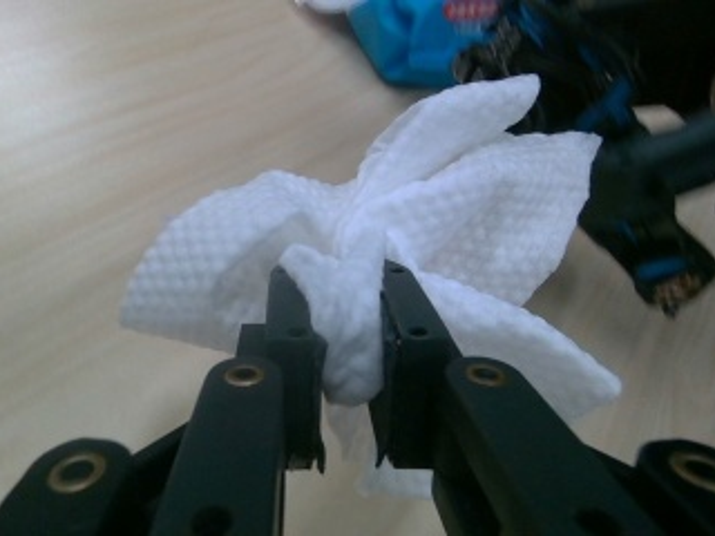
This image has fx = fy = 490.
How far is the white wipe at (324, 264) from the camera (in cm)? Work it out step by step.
Physical size ≈ 10.0 cm
Opposite edges: (131, 281), (563, 245)
Apparent size = √((563 − 131)² + (281 − 245)²) = 433 px
Distance from the camera = focal length × physical size ÷ apparent size = 490 × 10.0 ÷ 433 = 11.3 cm
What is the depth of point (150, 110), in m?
0.26
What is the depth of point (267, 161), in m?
0.26
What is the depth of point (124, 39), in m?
0.29
